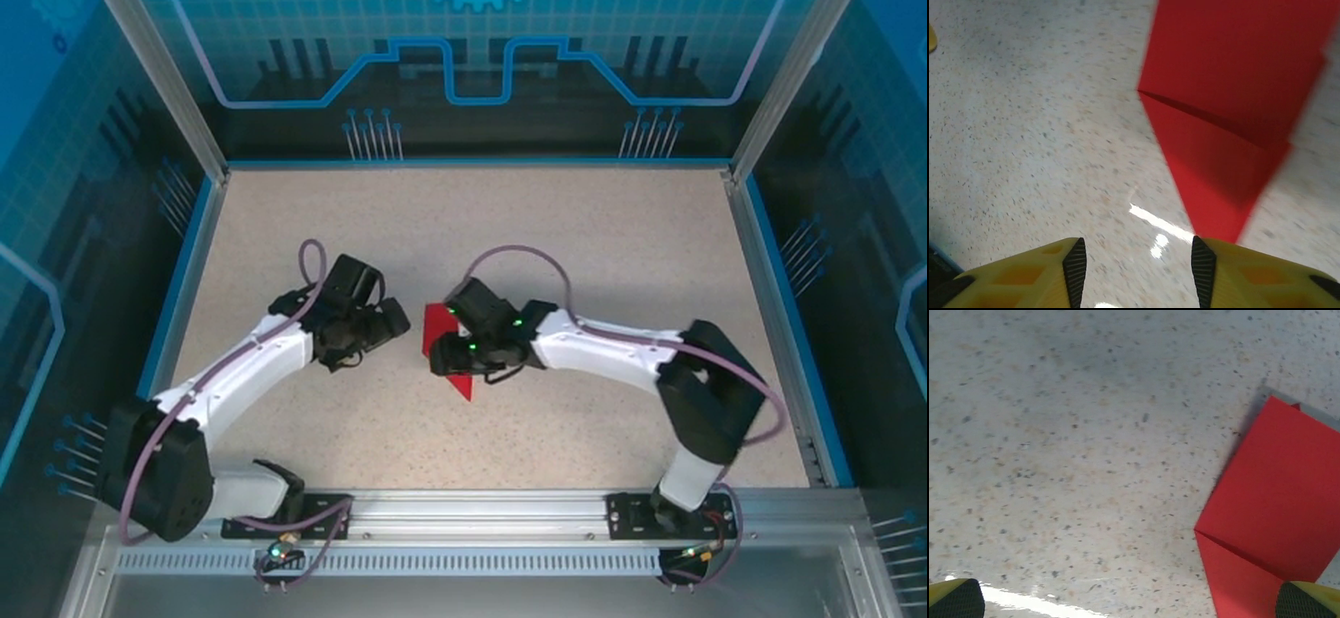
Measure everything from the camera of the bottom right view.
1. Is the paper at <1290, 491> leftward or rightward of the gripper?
Right.
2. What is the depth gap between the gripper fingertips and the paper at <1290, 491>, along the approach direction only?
Around 110 mm forward.
